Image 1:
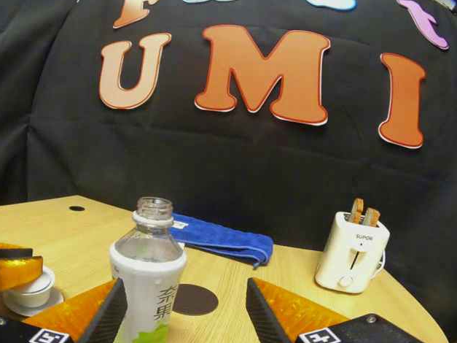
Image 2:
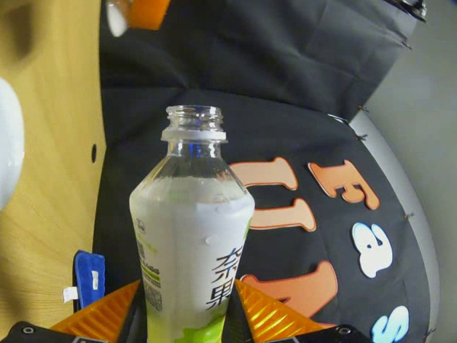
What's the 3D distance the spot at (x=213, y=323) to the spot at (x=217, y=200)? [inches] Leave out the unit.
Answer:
3.2
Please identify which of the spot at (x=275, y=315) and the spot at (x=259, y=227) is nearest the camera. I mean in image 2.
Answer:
spot at (x=275, y=315)
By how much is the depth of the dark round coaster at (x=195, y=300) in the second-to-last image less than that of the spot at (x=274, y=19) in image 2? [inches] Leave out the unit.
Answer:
21.2
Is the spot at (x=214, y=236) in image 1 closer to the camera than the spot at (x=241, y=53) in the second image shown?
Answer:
yep
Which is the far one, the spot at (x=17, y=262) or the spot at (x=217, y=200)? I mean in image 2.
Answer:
spot at (x=17, y=262)
